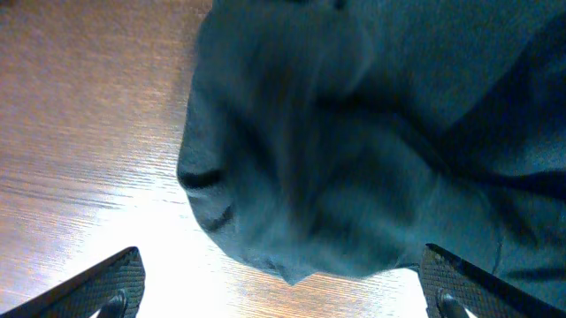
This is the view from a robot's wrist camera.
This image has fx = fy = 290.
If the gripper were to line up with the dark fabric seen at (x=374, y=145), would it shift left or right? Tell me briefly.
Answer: Right, that's it.
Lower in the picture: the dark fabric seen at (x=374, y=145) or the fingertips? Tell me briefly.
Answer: In the picture, the fingertips appear lower than the dark fabric seen at (x=374, y=145).
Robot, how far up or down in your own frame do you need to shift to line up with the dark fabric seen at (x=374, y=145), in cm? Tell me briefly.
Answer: Looks like 1 cm up.
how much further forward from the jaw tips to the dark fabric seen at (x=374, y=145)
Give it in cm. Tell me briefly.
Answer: About 7 cm along the axis.
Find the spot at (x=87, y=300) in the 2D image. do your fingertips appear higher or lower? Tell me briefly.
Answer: In the 2D image, the fingertips appear higher than the spot at (x=87, y=300).
